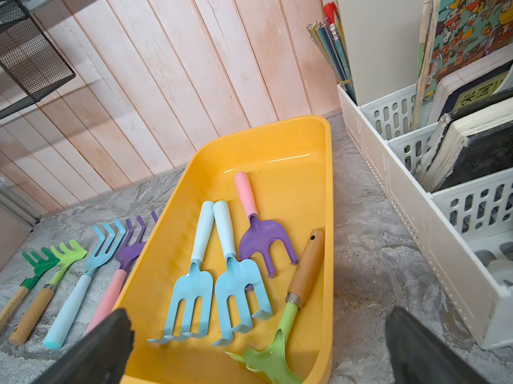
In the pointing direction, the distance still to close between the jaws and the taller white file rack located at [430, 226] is 0.130 m.
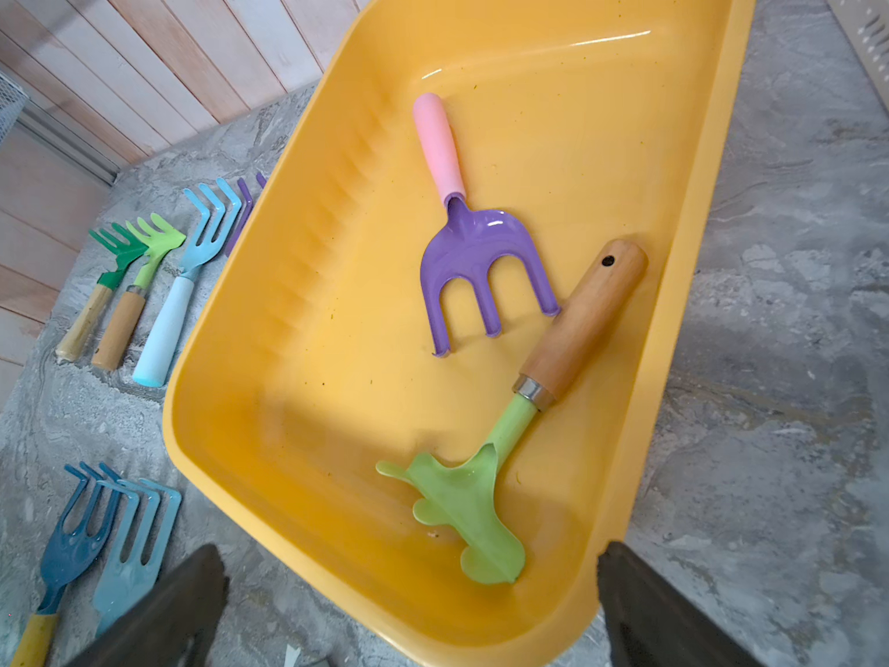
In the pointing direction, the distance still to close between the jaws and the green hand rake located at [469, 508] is 0.072 m.
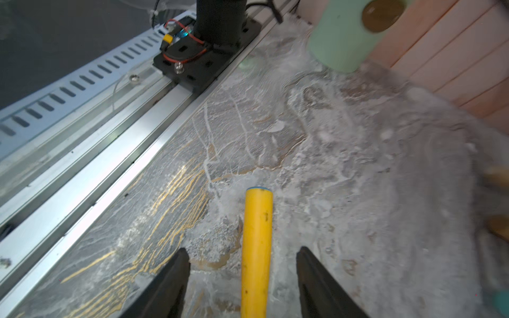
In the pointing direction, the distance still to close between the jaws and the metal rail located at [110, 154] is 0.087 m.
